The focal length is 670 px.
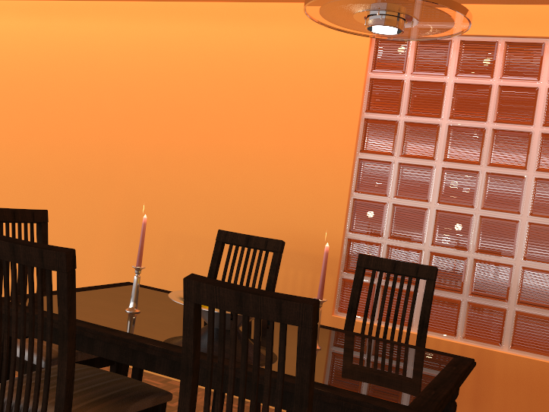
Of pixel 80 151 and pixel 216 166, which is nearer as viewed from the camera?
pixel 216 166

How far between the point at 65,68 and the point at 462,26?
8.13 feet

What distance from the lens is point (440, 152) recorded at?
281 centimetres

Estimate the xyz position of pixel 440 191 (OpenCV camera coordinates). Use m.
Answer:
(0.68, -0.06, 2.79)

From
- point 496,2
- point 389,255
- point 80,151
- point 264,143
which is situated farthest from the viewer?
point 80,151

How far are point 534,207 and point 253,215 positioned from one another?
3.97 ft

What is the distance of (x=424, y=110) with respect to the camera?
284cm

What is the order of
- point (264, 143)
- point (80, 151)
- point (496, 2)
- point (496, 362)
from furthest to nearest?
1. point (80, 151)
2. point (264, 143)
3. point (496, 362)
4. point (496, 2)

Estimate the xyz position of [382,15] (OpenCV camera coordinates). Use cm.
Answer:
(28, -49, 172)

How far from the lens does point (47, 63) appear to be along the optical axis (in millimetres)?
3661

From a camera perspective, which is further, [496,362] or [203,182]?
[203,182]

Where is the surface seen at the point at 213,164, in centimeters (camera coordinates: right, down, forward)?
(-29, -20, 322)

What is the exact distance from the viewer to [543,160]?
8.66 feet

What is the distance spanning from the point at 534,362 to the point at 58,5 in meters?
2.94

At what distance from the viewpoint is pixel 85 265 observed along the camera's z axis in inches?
138

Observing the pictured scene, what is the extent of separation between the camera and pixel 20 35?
12.3 ft

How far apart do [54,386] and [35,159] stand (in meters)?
2.22

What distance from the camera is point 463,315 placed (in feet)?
8.98

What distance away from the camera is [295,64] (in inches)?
120

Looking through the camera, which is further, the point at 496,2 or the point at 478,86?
the point at 478,86

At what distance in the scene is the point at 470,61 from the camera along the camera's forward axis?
9.06 ft

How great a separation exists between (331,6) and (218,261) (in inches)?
47.8

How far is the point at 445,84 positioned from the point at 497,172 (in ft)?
1.38
